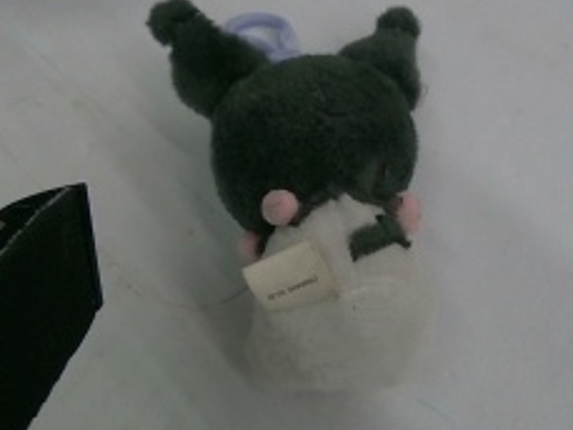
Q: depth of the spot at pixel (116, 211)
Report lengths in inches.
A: 7.7 in
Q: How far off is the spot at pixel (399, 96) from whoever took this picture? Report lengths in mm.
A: 163 mm
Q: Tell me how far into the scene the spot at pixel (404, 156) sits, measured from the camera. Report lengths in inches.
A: 6.2 in
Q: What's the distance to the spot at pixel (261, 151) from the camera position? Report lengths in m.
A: 0.149 m
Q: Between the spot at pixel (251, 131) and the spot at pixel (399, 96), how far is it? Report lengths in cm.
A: 4.7 cm
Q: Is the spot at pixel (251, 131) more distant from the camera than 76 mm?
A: Yes
